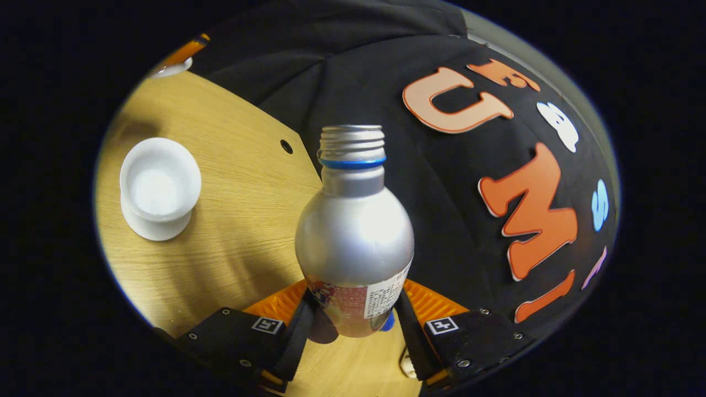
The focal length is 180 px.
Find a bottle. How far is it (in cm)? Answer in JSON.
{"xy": [354, 239], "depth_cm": 7.3}
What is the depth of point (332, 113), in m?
0.522
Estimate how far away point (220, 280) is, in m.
0.137
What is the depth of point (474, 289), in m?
0.336
